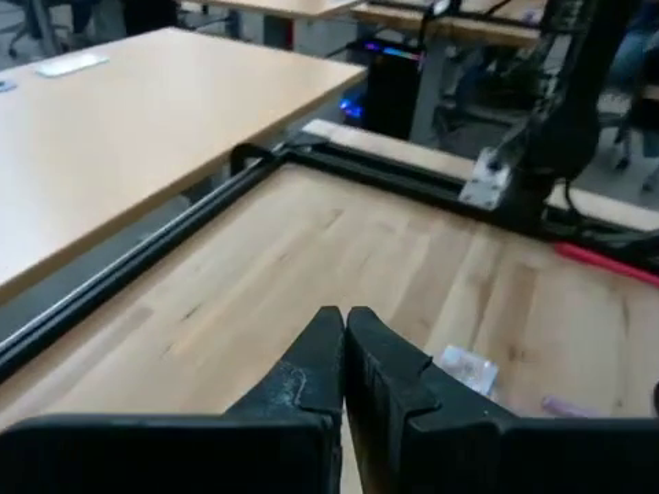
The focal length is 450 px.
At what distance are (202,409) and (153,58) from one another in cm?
112.2

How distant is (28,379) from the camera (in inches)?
15.18

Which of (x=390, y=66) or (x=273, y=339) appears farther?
(x=390, y=66)

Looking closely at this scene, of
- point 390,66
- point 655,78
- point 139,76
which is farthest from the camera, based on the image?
point 390,66

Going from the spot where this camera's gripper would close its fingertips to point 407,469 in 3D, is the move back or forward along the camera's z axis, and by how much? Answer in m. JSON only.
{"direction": "back", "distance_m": 0.049}

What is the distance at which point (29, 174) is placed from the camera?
682 mm

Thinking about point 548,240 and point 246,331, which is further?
point 548,240

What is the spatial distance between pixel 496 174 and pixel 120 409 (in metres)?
0.60

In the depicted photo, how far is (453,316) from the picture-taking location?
1.618 ft

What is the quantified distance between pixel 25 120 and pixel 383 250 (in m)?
0.76

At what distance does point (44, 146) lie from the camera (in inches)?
29.82

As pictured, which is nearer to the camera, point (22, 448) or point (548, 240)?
point (22, 448)

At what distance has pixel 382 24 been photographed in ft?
6.60

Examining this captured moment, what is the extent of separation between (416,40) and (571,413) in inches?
80.58

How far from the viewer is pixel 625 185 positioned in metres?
2.41

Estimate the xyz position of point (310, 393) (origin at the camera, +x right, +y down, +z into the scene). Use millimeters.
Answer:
(-3, 21, 63)

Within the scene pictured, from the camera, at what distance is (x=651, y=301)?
1.759 feet

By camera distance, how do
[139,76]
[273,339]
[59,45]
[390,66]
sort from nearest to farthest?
[273,339], [139,76], [390,66], [59,45]

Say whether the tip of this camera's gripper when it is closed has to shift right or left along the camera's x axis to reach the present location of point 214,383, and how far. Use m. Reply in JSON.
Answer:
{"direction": "left", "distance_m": 0.110}

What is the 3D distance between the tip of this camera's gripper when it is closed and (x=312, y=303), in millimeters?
385

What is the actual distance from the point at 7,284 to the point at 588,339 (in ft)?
2.16

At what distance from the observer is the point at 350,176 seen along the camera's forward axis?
0.71 m

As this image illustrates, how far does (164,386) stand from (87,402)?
0.07 metres

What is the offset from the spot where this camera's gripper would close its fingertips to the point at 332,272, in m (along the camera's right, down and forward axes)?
(-0.001, 0.011, 0.426)

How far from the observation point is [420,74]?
2178 millimetres

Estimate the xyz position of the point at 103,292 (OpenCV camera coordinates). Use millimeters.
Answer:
(-244, 50, 464)

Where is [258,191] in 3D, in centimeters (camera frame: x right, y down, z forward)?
(-10.7, -8.3, 66.5)
